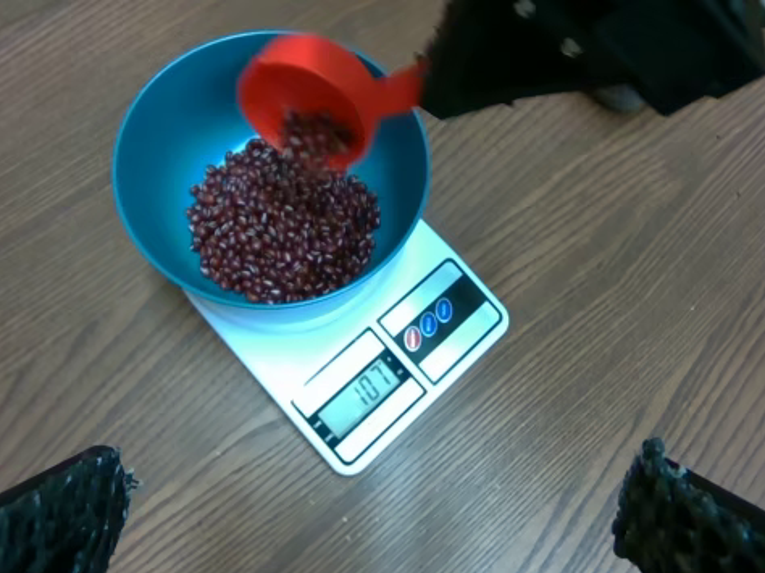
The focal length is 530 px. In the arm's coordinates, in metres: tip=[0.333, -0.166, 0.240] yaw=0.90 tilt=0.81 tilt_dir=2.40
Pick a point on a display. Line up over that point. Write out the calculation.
Display: at (375, 381)
Going straight down, the gripper lands at: (353, 480)
Offset right in the picture ≈ 0.011 m
Offset up in the picture ≈ 0.059 m
Picture right, in the arm's axes = (cos(yaw), sin(yaw)) = (cos(0.90), sin(0.90)) = (0.622, 0.783)
Picture up, in the arm's axes = (-sin(yaw), cos(yaw)) = (-0.783, 0.622)
Move = offset right × picture right + offset up × picture up = 0.011 × (0.622, 0.783) + 0.059 × (-0.783, 0.622) = (-0.039, 0.045) m
New position = tip + move = (0.333, -0.166) + (-0.039, 0.045) = (0.294, -0.121) m
Distance to move = √((-0.039)² + 0.045²) = 0.060 m
Lined up already (within 0.02 m)? 0.060 ≥ 0.02, so no
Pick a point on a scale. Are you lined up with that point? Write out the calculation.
Scale: at (354, 357)
Going straight down, the gripper lands at: (353, 480)
Offset right in the picture ≈ -0.002 m
Offset up in the picture ≈ 0.073 m
Picture right, in the arm's axes = (cos(yaw), sin(yaw)) = (cos(0.90), sin(0.90)) = (0.622, 0.783)
Picture up, in the arm's axes = (-sin(yaw), cos(yaw)) = (-0.783, 0.622)
Move = offset right × picture right + offset up × picture up = -0.002 × (0.622, 0.783) + 0.073 × (-0.783, 0.622) = (-0.058, 0.044) m
New position = tip + move = (0.333, -0.166) + (-0.058, 0.044) = (0.275, -0.122) m
Distance to move = √((-0.058)² + 0.044²) = 0.073 m
Lined up (within 0.02 m)? 0.073 ≥ 0.02, so no
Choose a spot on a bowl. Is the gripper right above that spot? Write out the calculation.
Bowl: at (184, 126)
Going straight down, the gripper lands at: (353, 480)
Offset right in the picture ≈ -0.109 m
Offset up in the picture ≈ 0.200 m
Picture right, in the arm's axes = (cos(yaw), sin(yaw)) = (cos(0.90), sin(0.90)) = (0.622, 0.783)
Picture up, in the arm's axes = (-sin(yaw), cos(yaw)) = (-0.783, 0.622)
Move = offset right × picture right + offset up × picture up = -0.109 × (0.622, 0.783) + 0.200 × (-0.783, 0.622) = (-0.224, 0.039) m
New position = tip + move = (0.333, -0.166) + (-0.224, 0.039) = (0.109, -0.127) m
Distance to move = √((-0.224)² + 0.039²) = 0.227 m
Lined up (within 0.02 m)? 0.227 ≥ 0.02, so no
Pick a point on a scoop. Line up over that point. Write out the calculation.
Scoop: at (307, 78)
Going straight down, the gripper lands at: (353, 480)
Offset right in the picture ≈ -0.027 m
Offset up in the picture ≈ 0.161 m
Picture right, in the arm's axes = (cos(yaw), sin(yaw)) = (cos(0.90), sin(0.90)) = (0.622, 0.783)
Picture up, in the arm's axes = (-sin(yaw), cos(yaw)) = (-0.783, 0.622)
Move = offset right × picture right + offset up × picture up = -0.027 × (0.622, 0.783) + 0.161 × (-0.783, 0.622) = (-0.143, 0.079) m
New position = tip + move = (0.333, -0.166) + (-0.143, 0.079) = (0.190, -0.087) m
Distance to move = √((-0.143)² + 0.079²) = 0.163 m
Lined up already (within 0.02 m)? 0.163 ≥ 0.02, so no
